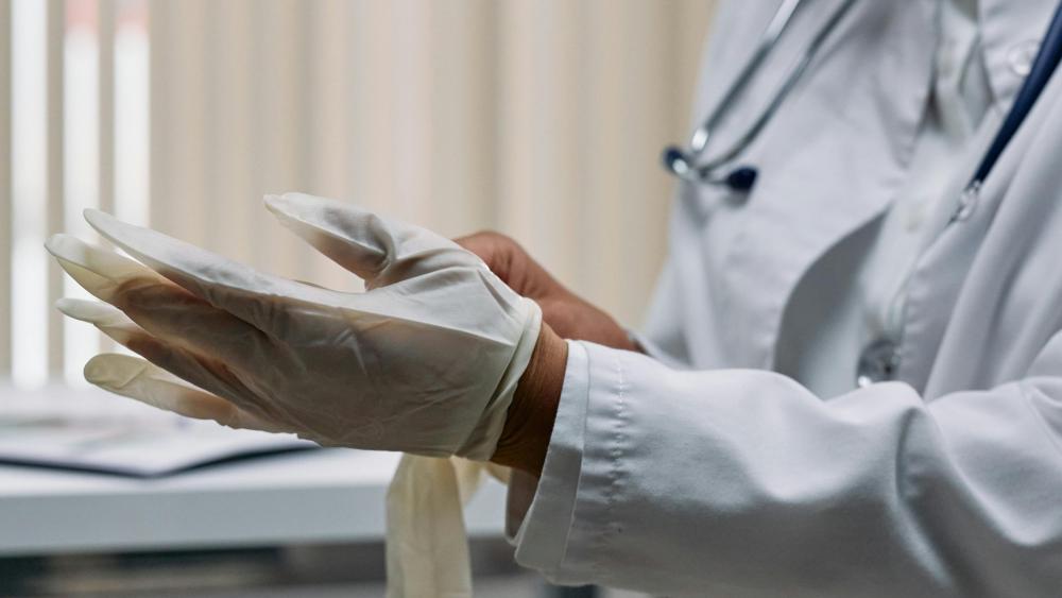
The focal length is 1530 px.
Query: How much more remote from the camera is the spot at (x=366, y=510) than the spot at (x=1041, y=397)?
Result: 18.5 centimeters.
Query: distance the white latex glove at pixel (x=314, y=334) and the spot at (x=692, y=450)
Result: 17.2 centimeters.
Query: What depth does the camera see the white latex glove at pixel (x=314, y=334) at?
Result: 59.7 centimeters.
Query: Depth to the spot at (x=1008, y=64), please.
Result: 83.4 centimeters.
Query: How far away does the spot at (x=692, y=450) sit from the point where this was shot?
Result: 65.5 centimeters.
